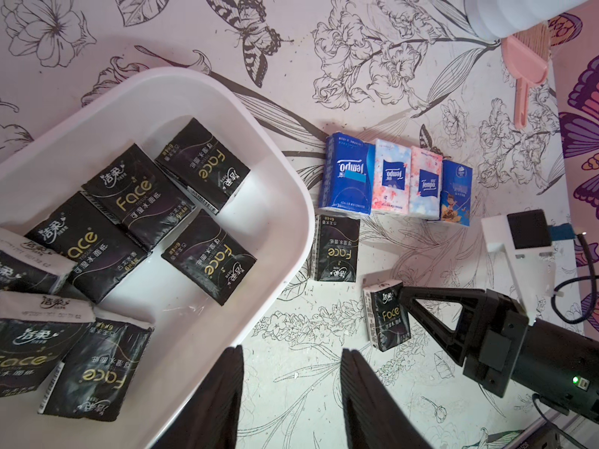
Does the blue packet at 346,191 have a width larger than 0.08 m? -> nope
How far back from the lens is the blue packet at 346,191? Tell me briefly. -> The depth of the blue packet at 346,191 is 0.250 m.
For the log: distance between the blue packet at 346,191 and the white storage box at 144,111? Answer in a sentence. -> The estimated distance from the white storage box at 144,111 to the blue packet at 346,191 is 0.180 m.
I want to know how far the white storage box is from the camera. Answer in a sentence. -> The white storage box has a depth from the camera of 0.181 m.
